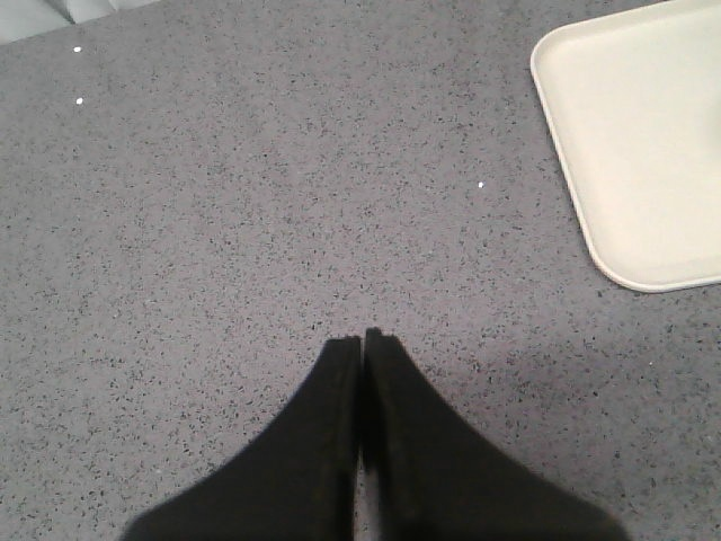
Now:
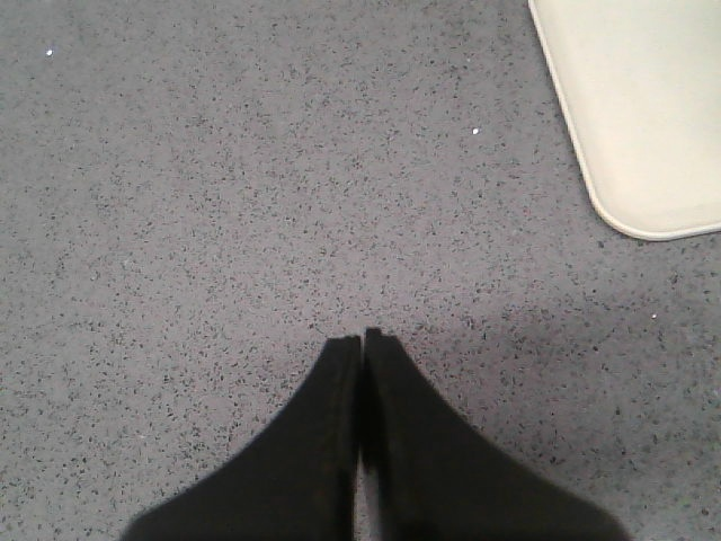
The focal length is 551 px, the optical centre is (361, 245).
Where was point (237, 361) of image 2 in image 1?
[252, 399]
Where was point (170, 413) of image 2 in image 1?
[186, 448]
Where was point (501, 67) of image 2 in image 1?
[505, 125]
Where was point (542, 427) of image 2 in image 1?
[545, 469]
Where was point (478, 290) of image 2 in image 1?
[483, 335]
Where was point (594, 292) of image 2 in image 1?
[593, 339]
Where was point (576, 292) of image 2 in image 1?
[576, 339]
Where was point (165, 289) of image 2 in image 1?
[184, 328]
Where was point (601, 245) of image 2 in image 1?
[599, 294]
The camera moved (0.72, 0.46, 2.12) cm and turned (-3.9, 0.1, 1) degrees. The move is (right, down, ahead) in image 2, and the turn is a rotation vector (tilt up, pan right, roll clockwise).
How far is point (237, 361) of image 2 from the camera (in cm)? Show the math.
Match in image 1: (252, 399)
Lens distortion: small
Corrected for the turn = (252, 399) rotated by (3.9, -0.1, -1) degrees = (255, 361)
Shift in x = 255 - 237 = 18 px
Pixels from centre = 255 - 361 = -106 px
Depth = (focal length × move right - pixels from centre × move ahead) / shift = (551 × 0.72 - (-106) × 2.12) / 18 = (396.72 - (-224.72)) / 18 = 621.44 / 18 = 34.5 cm
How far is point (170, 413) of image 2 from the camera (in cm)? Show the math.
Match in image 1: (186, 448)
Lens distortion: small
Corrected for the turn = (186, 448) rotated by (3.9, -0.1, -1) degrees = (192, 409)
Shift in x = 192 - 170 = 22 px
Pixels from centre = 192 - 361 = -169 px
Depth = (focal length × move right - pixels from centre × move ahead) / shift = (551 × 0.72 - (-169) × 2.12) / 22 = (396.72 - (-358.28)) / 22 = 755 / 22 = 34.3 cm
